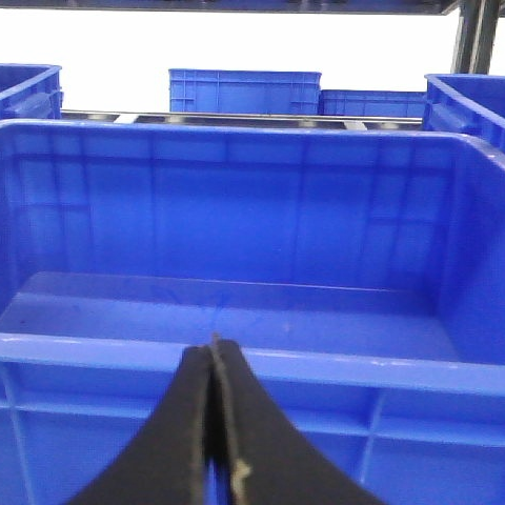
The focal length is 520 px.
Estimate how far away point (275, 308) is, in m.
0.492
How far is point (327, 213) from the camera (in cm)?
48.8
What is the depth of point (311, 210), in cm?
48.8
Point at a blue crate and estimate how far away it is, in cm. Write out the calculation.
Pixel: (231, 92)
Edge pixels: (170, 90), (318, 93)
Span in pixels = √((318 − 170)² + (93 − 90)²) = 148 px
Actual span ≈ 42.2 cm
Distance = focal length × actual span ÷ span in pixels = 520 × 42.2 ÷ 148 = 148.3 cm
